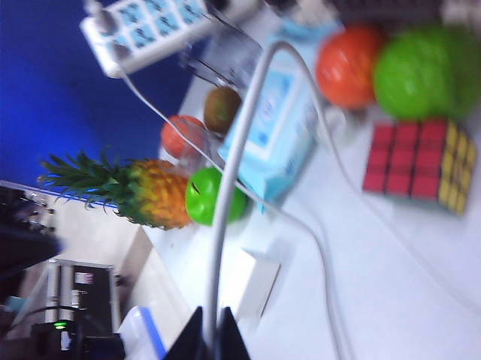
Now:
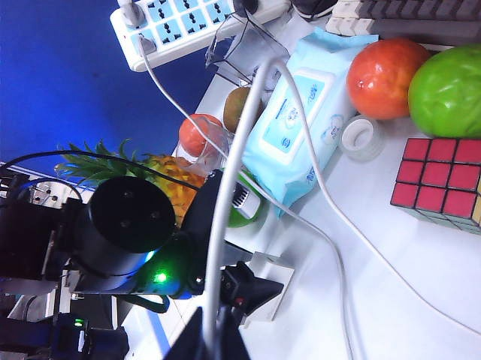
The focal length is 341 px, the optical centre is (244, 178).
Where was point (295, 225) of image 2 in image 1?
[278, 220]
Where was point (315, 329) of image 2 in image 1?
[302, 321]
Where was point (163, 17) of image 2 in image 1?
[136, 22]
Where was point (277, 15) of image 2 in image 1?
[250, 12]
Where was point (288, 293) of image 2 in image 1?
[276, 287]
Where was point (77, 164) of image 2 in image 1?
[59, 174]
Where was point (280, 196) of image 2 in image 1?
[262, 193]
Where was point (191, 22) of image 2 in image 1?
[164, 25]
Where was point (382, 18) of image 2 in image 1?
[345, 6]
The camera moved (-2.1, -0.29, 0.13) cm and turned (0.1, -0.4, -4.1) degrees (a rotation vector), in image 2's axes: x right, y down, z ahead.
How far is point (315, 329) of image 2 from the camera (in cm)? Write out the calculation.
Same point in image 1: (302, 321)
Lens distortion: small
Corrected for the turn = (302, 321) rotated by (-0.1, 0.4, 4.1) degrees = (294, 326)
Disparity in x = 294 - 315 = -21 px
Pixels from centre = 294 - 244 = 50 px
Depth = (focal length * move right - pixels from centre * move ahead) / disparity = (341 * (-2.1) - 50 * 0.13) / (-21) = (-716.1 - 6.5) / (-21) = -722.6 / (-21) = 34.4 cm
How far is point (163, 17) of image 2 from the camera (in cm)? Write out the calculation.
Same point in image 1: (136, 22)
Lens distortion: small
Corrected for the turn = (136, 22) rotated by (-0.1, 0.4, 4.1) degrees = (150, 16)
Disparity in x = 150 - 163 = -13 px
Pixels from centre = 150 - 244 = -94 px
Depth = (focal length * move right - pixels from centre * move ahead) / disparity = (341 * (-2.1) - (-94) * 0.13) / (-13) = (-716.1 - (-12.22)) / (-13) = -703.88 / (-13) = 54.1 cm
